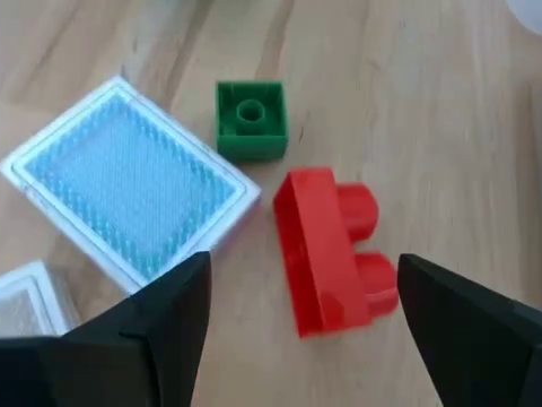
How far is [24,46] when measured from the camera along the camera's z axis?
19.4 cm

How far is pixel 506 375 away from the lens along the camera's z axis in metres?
0.06

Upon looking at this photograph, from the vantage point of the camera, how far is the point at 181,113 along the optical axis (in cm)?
18.8

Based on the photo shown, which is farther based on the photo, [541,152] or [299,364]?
[541,152]

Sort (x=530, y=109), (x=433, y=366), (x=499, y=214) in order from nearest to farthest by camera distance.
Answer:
(x=433, y=366), (x=499, y=214), (x=530, y=109)

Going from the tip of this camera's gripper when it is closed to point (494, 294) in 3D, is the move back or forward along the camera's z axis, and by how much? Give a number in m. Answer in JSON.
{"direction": "back", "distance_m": 0.032}

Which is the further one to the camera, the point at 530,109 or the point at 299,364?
the point at 530,109

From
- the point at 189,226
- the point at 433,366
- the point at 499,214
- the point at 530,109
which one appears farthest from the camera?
the point at 530,109

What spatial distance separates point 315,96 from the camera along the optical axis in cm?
20.1

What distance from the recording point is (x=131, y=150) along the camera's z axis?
0.521 feet

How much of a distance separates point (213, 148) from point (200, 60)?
0.185 feet

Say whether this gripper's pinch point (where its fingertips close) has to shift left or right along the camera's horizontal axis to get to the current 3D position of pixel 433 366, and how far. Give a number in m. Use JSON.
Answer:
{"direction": "right", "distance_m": 0.028}

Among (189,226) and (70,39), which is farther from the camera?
(70,39)

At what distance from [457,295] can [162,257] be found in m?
0.10

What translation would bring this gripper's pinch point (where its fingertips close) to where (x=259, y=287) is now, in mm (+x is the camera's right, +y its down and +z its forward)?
(-16, 17, 51)

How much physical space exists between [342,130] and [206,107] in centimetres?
7.3

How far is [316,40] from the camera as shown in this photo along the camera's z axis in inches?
8.51

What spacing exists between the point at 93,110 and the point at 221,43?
8.4cm

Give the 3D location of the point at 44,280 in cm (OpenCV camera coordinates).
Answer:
(-8.5, 2.9, 13.6)

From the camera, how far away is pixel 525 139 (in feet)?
0.67

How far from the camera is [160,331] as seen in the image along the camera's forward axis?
6.8 centimetres

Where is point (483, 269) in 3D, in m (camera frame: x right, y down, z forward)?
(0.102, 0.032, 0.173)

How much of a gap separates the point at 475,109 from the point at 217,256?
0.17m

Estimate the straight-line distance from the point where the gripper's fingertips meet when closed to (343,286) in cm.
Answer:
3.3

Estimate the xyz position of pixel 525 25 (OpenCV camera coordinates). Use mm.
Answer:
(169, -118, 240)

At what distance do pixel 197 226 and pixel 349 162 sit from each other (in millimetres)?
86

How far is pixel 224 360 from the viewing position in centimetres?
14.7
